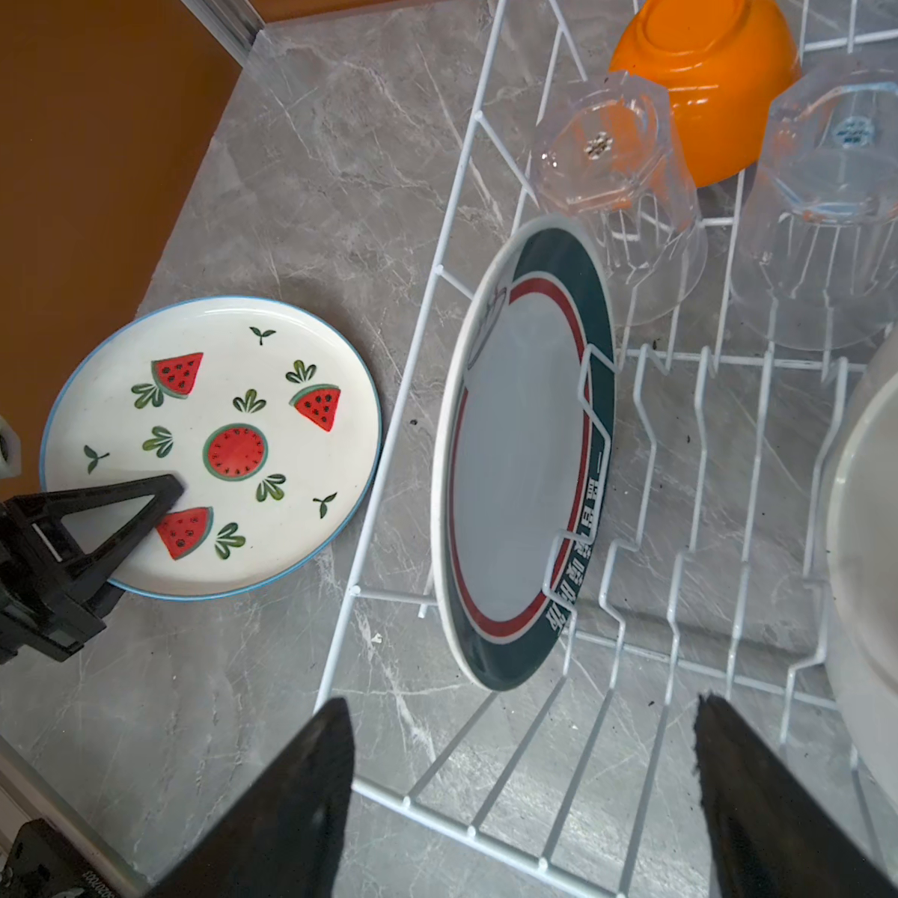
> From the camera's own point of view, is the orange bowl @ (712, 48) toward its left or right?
right
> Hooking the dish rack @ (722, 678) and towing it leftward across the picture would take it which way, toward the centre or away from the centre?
toward the centre
